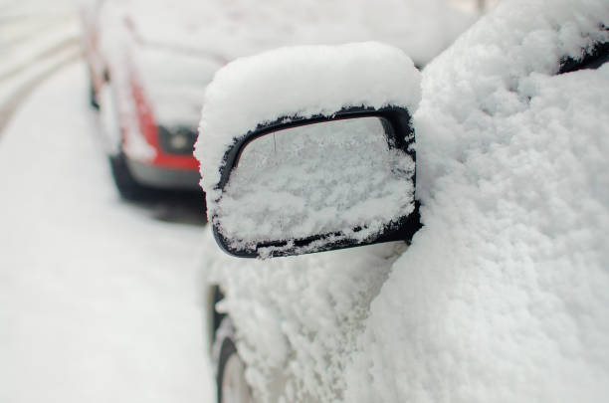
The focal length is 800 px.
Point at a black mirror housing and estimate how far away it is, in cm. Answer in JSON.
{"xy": [323, 240], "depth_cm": 87.8}
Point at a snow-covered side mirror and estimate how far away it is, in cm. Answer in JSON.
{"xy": [310, 150], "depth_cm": 88.6}
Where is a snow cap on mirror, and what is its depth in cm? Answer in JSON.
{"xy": [298, 94], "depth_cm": 82.5}
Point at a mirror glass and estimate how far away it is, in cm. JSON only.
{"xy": [317, 183], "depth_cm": 88.3}
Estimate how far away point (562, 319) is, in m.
0.724
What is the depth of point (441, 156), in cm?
89.6
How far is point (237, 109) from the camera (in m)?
0.817
